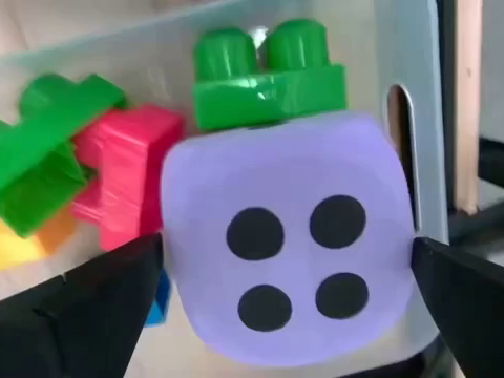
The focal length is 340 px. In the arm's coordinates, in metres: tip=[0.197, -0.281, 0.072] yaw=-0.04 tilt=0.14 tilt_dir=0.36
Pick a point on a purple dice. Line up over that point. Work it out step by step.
Purple dice: pixel (287, 200)
Going straight down, the gripper lands at: (289, 248)
Offset right in the image ≈ -0.002 m
Offset up in the image ≈ 0.017 m
Image right, in the arm's axes = (cos(yaw), sin(yaw)) = (cos(-0.04), sin(-0.04)) = (0.999, -0.040)
Image up, in the arm's axes = (-sin(yaw), cos(yaw)) = (0.040, 0.999)
Move = offset right × image right + offset up × image up = -0.002 × (0.999, -0.040) + 0.017 × (0.040, 0.999) = (-0.001, 0.017) m
New position = tip + move = (0.197, -0.281) + (-0.001, 0.017) = (0.196, -0.264) m
Distance to move = √((-0.001)² + 0.017²) = 0.017 m
Lined up to begin with (within 0.02 m)? 0.017 < 0.02, so yes
